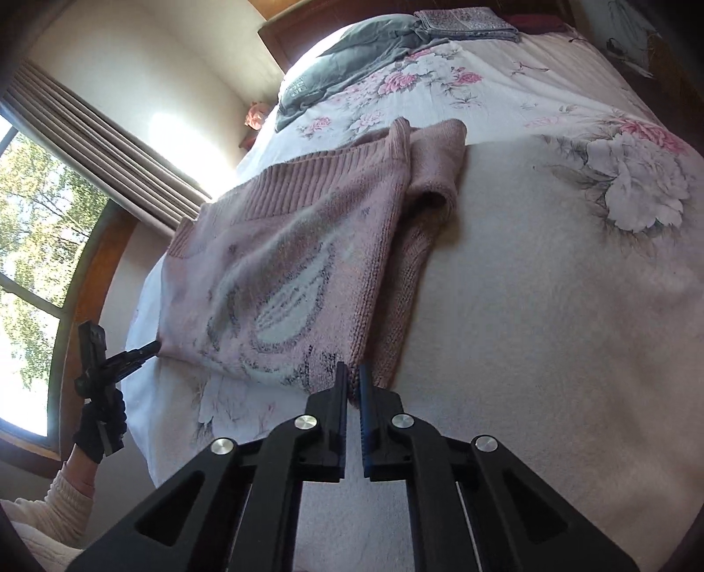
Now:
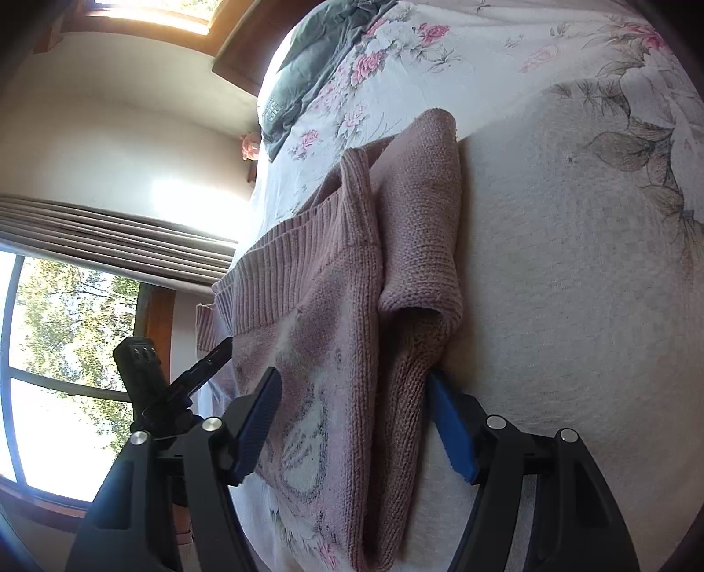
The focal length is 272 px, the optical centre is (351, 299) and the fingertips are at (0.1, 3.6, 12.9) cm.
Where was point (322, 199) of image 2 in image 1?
[358, 144]
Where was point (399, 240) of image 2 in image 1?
[425, 166]
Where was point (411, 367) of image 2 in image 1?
[419, 233]
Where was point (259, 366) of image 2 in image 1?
[261, 242]
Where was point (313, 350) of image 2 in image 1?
[335, 215]
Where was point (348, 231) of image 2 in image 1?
[394, 152]
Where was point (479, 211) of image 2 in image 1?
[470, 177]
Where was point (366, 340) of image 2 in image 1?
[395, 204]
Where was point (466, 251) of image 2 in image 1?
[459, 190]
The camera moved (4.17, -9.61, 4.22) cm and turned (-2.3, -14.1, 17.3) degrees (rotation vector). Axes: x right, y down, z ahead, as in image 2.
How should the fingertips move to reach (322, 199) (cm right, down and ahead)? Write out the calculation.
In image 1: (358, 144)
Lens distortion: too large to triangulate
Depth ≈ 22.2 cm
Right of the camera ≈ -2.5 cm
Down from the camera ≈ -8.7 cm
Offset = (right, down, depth) − fingertips = (-2.5, -8.7, 22.2) − (0.1, 3.6, 12.9) = (-2.6, -12.3, 9.3) cm
Would closing now pinch that exact spot? no
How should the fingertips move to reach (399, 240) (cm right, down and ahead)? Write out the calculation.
In image 1: (425, 166)
Lens distortion: too large to triangulate
Depth ≈ 11.9 cm
Right of the camera = (x − centre x) × depth / focal length = (399 − 351) × 11.9 / 272 = 2.1 cm
Down from the camera = (y − centre y) × depth / focal length = (240 − 299) × 11.9 / 272 = -2.6 cm
Offset = (right, down, depth) − fingertips = (2.1, -2.6, 11.9) − (0.1, 3.6, 12.9) = (2.0, -6.2, -1.0) cm
Would closing now pinch that exact spot? no
